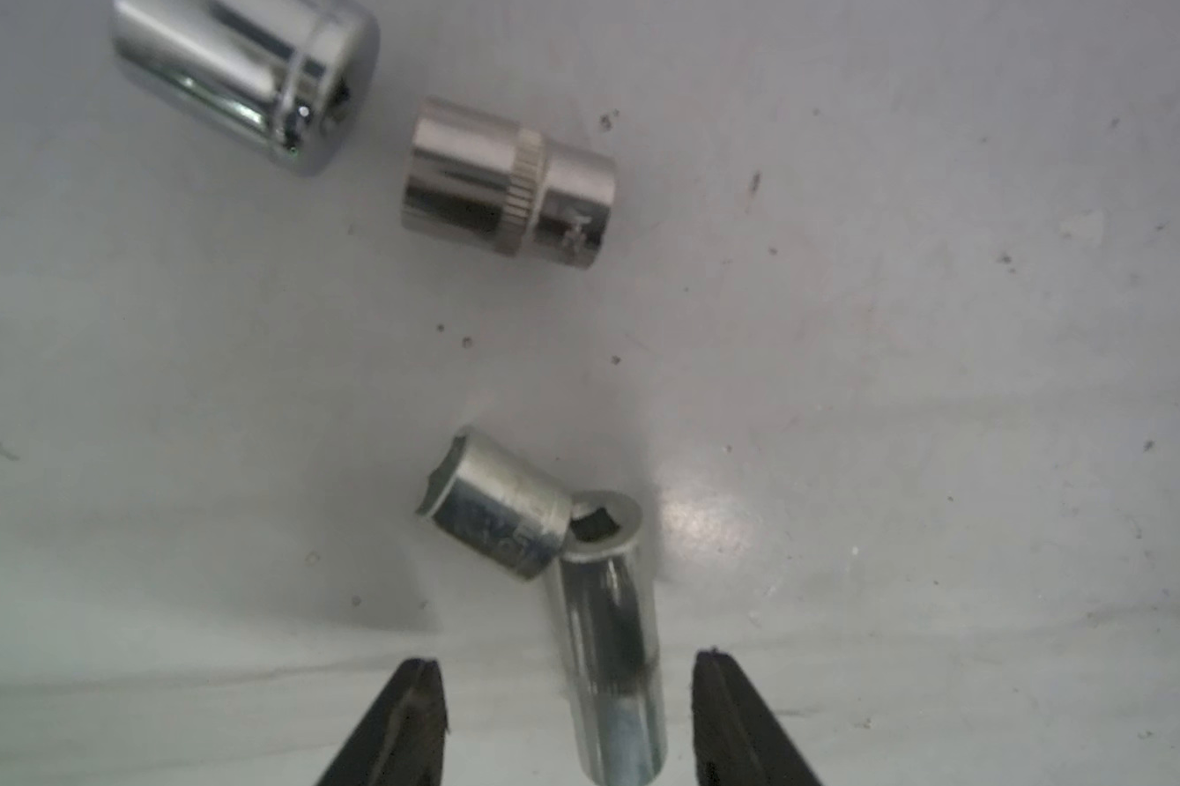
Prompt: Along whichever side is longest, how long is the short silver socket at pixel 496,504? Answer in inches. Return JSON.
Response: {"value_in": 0.9}

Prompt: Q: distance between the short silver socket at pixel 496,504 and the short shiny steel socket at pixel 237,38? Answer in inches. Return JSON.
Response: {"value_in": 2.6}

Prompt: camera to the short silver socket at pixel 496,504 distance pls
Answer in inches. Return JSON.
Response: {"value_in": 3.5}

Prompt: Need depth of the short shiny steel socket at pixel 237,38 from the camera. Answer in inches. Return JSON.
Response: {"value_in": 2.5}

